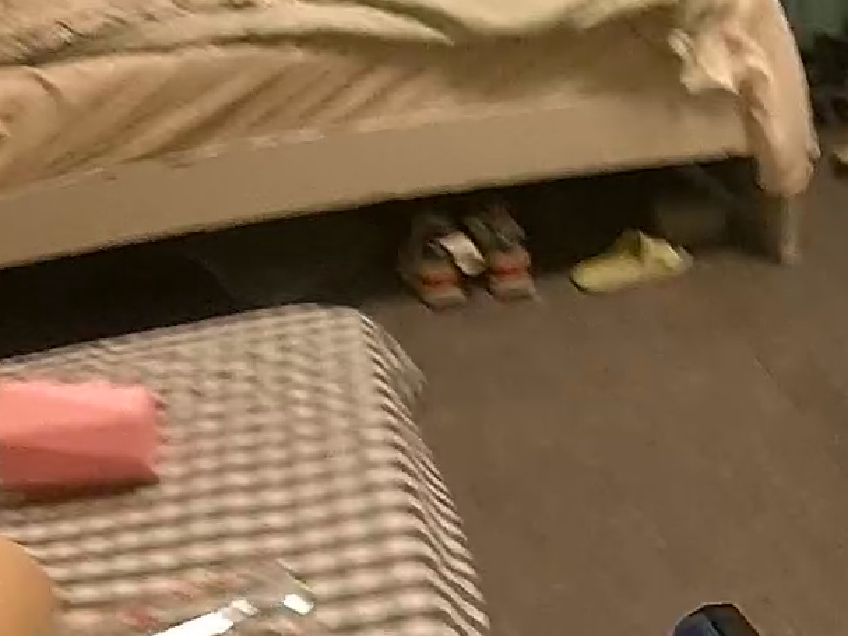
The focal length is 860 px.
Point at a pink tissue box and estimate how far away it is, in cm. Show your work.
Pixel: (56, 435)
Edge pixels: (70, 383), (70, 489)
Span in the image = 489 - 383 = 106 px
Real span ≈ 6.3 cm
Distance from the camera = focal length · real span / span in the image = 860 · 6.3 / 106 = 51.1 cm
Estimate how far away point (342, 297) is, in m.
1.773
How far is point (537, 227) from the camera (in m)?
1.786
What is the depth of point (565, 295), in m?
1.623
